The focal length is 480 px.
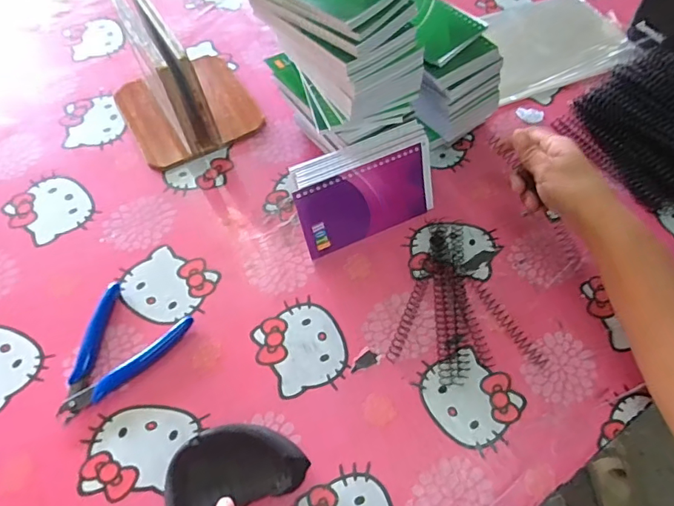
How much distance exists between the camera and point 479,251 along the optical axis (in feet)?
1.54

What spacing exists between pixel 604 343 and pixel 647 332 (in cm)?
6.1

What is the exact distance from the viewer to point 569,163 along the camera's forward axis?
386 millimetres

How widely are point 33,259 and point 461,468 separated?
439 millimetres

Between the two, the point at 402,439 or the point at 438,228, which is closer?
the point at 402,439

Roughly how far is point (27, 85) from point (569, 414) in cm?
69.8

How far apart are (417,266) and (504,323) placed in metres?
0.10

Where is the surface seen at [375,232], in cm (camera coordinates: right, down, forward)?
(4.0, -2.0, 48.2)

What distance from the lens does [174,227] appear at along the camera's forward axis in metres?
0.50

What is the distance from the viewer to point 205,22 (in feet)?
2.22

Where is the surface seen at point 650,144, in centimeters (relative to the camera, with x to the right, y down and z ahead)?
(33.3, -11.4, 48.5)

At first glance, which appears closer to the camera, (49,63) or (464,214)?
(464,214)

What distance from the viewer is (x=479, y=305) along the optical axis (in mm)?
433

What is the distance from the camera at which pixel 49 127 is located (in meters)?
0.58

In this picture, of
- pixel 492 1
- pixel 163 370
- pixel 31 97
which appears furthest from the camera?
pixel 492 1

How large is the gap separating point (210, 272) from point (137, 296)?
0.223 ft

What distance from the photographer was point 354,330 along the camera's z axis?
1.428 feet

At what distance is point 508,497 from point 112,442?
0.32 metres

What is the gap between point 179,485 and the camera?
1.171 feet

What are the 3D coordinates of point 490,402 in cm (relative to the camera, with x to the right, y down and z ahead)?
(13.1, 12.7, 39.3)

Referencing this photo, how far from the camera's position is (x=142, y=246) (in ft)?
1.62

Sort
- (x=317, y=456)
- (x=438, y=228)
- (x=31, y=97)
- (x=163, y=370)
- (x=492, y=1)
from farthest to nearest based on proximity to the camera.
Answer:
(x=492, y=1)
(x=31, y=97)
(x=438, y=228)
(x=163, y=370)
(x=317, y=456)
